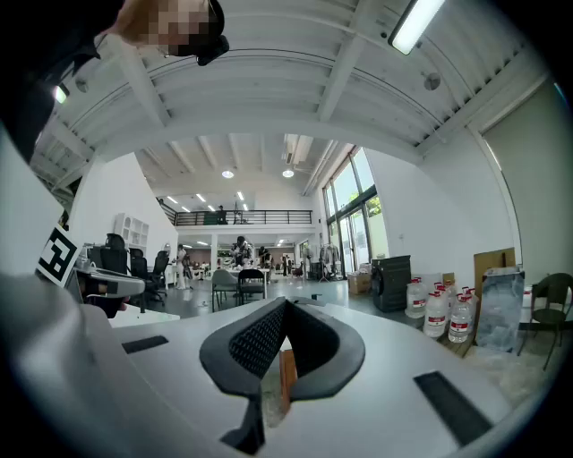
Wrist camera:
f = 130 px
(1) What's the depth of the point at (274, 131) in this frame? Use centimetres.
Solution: 131.2 cm
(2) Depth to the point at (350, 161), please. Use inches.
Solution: 164.5 in
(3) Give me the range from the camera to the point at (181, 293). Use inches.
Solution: 116.2 in
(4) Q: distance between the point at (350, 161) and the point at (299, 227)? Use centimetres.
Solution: 382.4 cm
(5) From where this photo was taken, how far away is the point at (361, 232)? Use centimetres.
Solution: 392.5 cm
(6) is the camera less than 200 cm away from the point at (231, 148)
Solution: no
